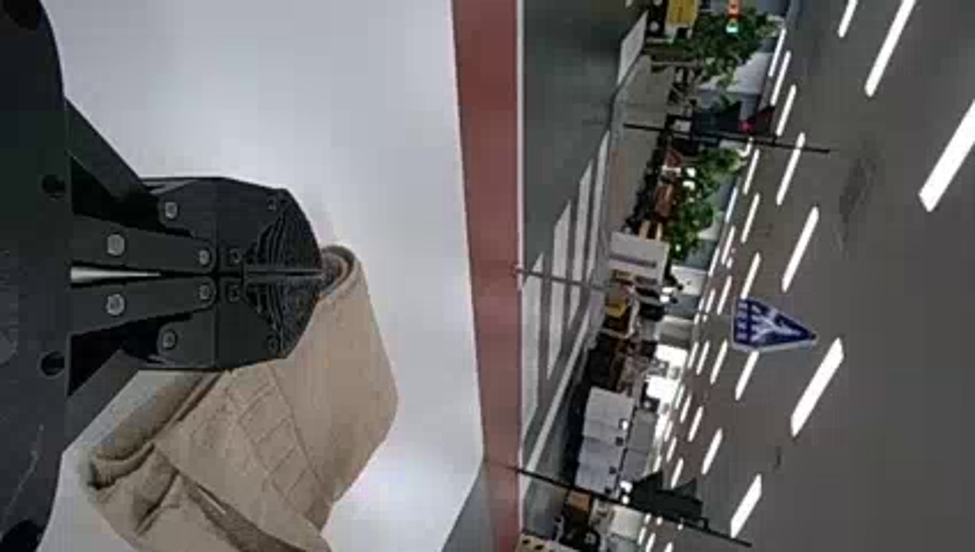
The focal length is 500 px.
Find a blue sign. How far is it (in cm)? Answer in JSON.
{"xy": [766, 330], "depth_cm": 310.0}
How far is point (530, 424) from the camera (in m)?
5.75
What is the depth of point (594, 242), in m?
7.09
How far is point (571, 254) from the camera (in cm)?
577.7
